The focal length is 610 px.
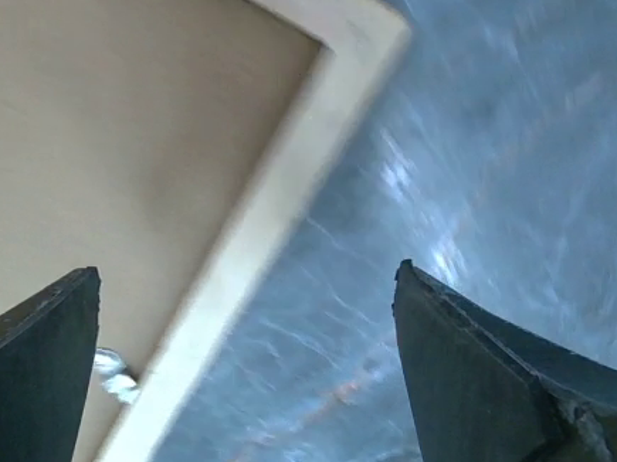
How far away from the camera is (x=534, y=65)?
7.09 inches

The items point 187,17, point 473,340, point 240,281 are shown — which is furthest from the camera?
point 240,281

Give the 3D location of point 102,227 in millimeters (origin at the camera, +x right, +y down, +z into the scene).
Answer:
(-65, -1, 187)

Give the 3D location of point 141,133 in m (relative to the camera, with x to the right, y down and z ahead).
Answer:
(-0.050, -0.029, 0.178)

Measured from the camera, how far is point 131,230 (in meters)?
0.19

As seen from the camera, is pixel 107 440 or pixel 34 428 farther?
pixel 107 440

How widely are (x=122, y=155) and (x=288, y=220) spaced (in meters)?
0.05

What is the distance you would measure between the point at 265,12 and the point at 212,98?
1.13 inches

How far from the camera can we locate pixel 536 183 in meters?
0.19

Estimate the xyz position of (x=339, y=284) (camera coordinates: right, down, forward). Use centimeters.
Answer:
(0.9, 1.7, 20.1)

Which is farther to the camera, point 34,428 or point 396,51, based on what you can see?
point 396,51

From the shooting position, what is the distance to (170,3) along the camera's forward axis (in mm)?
165

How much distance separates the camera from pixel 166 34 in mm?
168

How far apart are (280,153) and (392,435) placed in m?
0.11

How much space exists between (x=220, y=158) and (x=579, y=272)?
0.12m

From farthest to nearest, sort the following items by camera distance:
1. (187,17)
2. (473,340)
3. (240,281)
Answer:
1. (240,281)
2. (187,17)
3. (473,340)

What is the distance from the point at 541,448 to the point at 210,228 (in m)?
0.13

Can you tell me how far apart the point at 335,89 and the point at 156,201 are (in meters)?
0.06

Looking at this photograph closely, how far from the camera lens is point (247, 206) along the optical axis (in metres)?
0.19

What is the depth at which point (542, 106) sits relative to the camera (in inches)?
7.27

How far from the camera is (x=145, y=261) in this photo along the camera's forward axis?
0.630 ft

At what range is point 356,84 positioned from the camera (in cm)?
17.1
